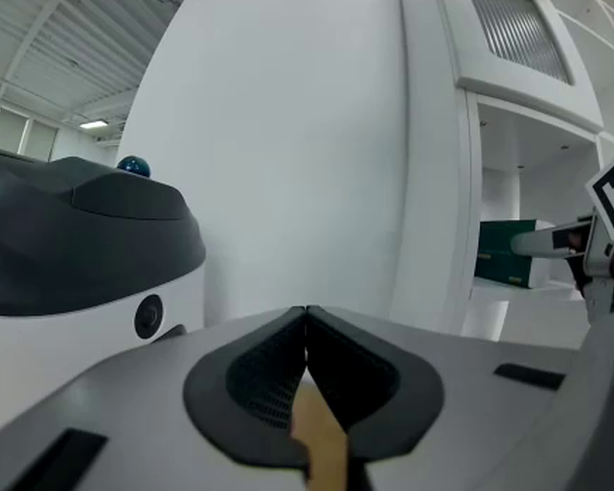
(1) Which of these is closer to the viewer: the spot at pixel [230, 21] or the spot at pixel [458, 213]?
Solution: The spot at pixel [458, 213] is in front.
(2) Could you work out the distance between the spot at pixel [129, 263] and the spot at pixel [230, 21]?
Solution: approx 89.0 centimeters
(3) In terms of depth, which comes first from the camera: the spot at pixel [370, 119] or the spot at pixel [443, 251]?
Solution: Closer: the spot at pixel [443, 251]
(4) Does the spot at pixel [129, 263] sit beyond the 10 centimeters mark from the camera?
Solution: Yep.
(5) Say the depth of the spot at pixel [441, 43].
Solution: The camera is 20.3 centimeters from the spot at pixel [441, 43].
